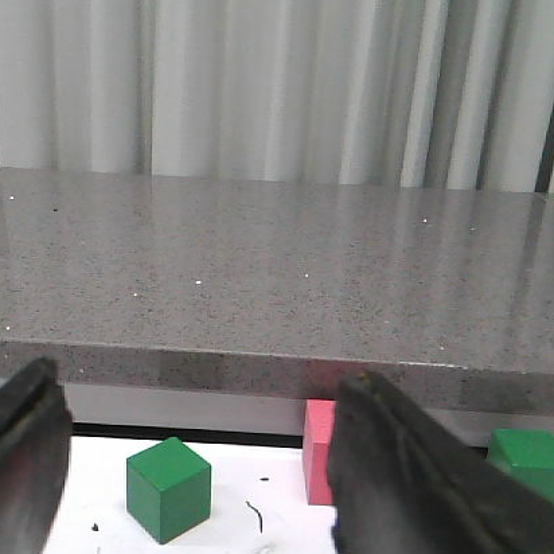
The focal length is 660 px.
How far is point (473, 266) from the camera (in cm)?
79.4
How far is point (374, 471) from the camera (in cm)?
9.7
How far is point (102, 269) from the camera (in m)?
0.749
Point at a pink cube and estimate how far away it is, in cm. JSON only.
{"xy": [320, 410], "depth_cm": 55.5}
